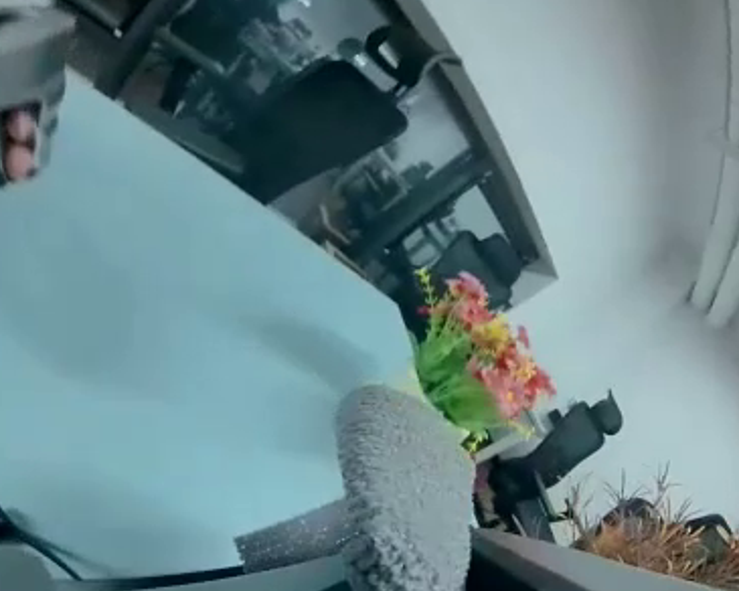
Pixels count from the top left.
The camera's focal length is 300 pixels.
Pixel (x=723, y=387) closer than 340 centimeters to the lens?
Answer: yes
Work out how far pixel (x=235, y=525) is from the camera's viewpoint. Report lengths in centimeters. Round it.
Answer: 15 centimeters
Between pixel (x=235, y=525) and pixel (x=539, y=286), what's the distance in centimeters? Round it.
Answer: 277 centimeters
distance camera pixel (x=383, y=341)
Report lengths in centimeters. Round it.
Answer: 50 centimeters
